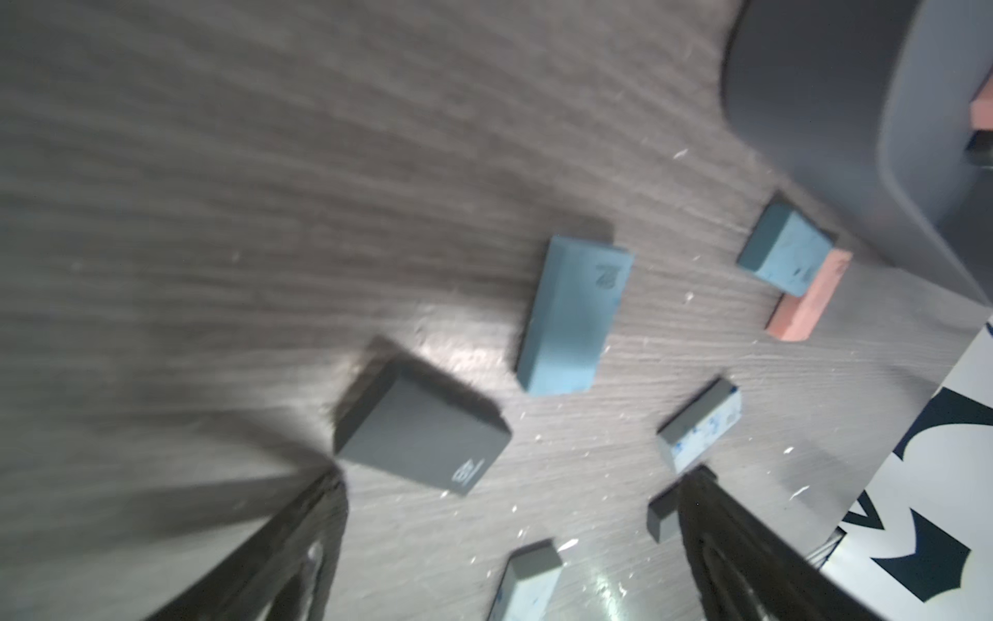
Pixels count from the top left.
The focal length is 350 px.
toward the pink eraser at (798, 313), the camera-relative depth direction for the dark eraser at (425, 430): farther
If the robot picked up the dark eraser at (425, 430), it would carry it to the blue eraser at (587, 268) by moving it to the right in the frame.
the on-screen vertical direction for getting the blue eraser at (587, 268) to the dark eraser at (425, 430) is down
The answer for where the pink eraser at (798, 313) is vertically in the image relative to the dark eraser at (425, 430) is up.
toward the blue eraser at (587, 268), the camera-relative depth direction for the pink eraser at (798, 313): closer
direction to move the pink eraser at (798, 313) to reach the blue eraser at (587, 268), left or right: left
